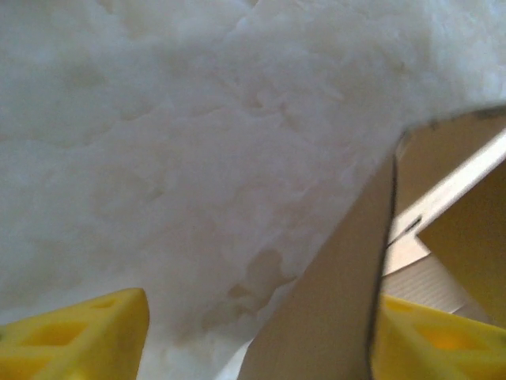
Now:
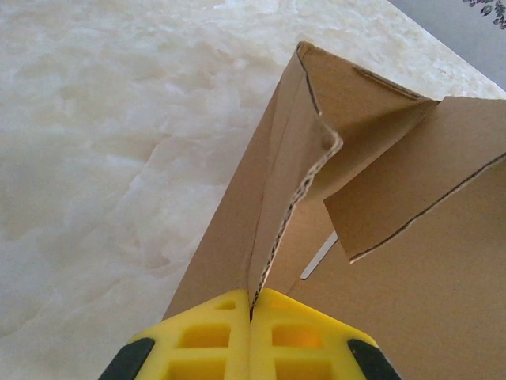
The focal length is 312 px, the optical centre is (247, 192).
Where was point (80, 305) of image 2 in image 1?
[186, 116]
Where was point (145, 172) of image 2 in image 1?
[250, 17]
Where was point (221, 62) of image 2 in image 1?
out of view
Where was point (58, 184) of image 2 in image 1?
[173, 0]
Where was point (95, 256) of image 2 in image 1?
[201, 79]
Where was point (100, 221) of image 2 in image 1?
[208, 49]
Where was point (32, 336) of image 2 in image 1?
[147, 128]
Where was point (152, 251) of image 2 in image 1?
[249, 91]
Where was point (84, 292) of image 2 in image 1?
[190, 107]
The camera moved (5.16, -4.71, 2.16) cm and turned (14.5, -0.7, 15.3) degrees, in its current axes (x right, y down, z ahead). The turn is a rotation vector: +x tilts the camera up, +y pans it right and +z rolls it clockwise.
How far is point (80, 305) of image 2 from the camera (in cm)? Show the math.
Match in image 1: (186, 116)
Lens distortion: small
Without the rotation = (186, 116) rotated by (-14.5, 0.7, -15.3) degrees = (184, 213)
Shift in x = 184 - 80 = 104 px
Pixels from centre = 184 - 247 = -63 px
Depth = (focal length * move right - pixels from centre * move ahead) / shift = (312 * 5.16 - (-63) * 2.16) / 104 = (1609.92 - (-136.08)) / 104 = 1746 / 104 = 16.8 cm
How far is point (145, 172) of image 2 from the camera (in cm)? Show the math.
Match in image 1: (250, 17)
Lens distortion: small
Without the rotation = (250, 17) rotated by (-14.5, 0.7, -15.3) degrees = (221, 113)
Shift in x = 221 - 145 = 76 px
Pixels from centre = 221 - 247 = -26 px
Depth = (focal length * move right - pixels from centre * move ahead) / shift = (312 * 5.16 - (-26) * 2.16) / 76 = (1609.92 - (-56.16)) / 76 = 1666.08 / 76 = 21.9 cm
